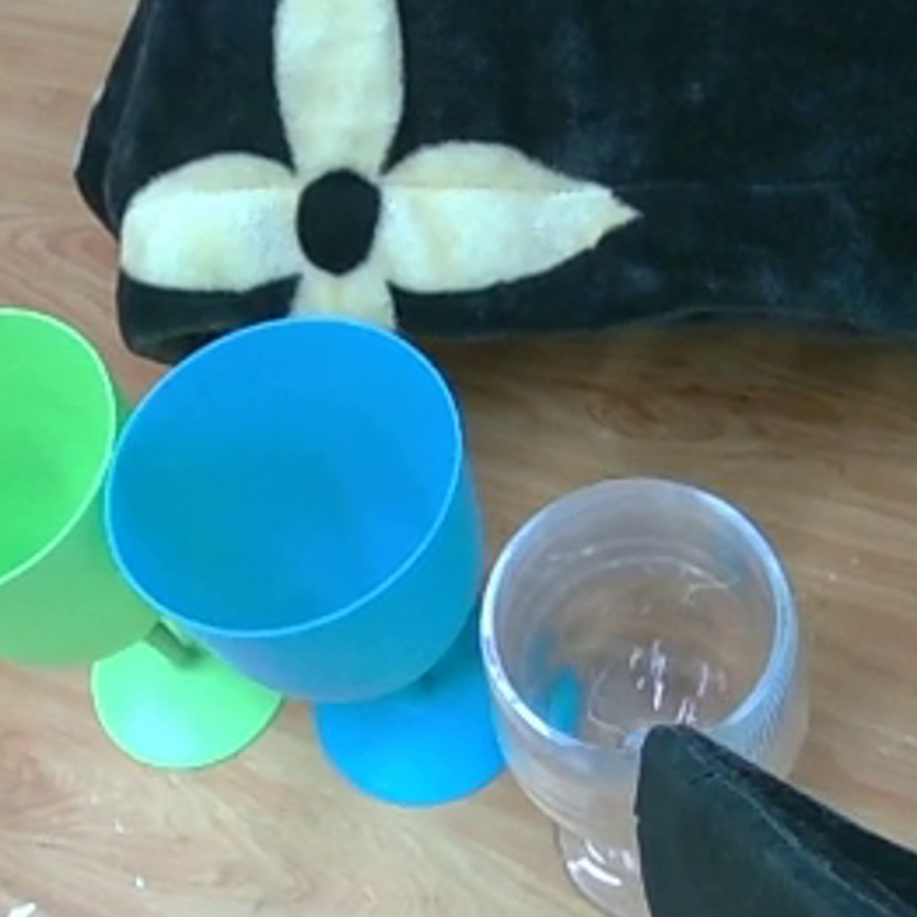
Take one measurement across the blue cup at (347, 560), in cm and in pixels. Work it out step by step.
Physical size ≈ 8.2 cm
Endpoints: (128, 577), (480, 551)
Size in pixels = √((480 − 128)² + (577 − 551)²) = 353 px
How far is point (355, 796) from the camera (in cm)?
45.1
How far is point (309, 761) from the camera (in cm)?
46.1
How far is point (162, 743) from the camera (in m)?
0.48
